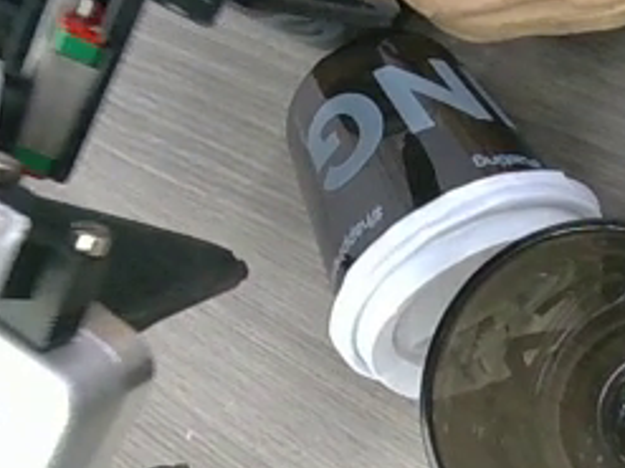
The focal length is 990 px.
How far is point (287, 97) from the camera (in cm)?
39.8
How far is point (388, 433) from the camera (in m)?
0.366
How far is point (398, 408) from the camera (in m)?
0.365
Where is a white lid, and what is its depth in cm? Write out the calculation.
Location: (398, 292)
Endpoints: (351, 363), (548, 169)
Size in pixels = √((548 − 351)² + (363 − 169)²) = 276 px
Physical size ≈ 8.0 cm
Distance = focal length × physical size / size in pixels = 990 × 8.0 / 276 = 28.7 cm
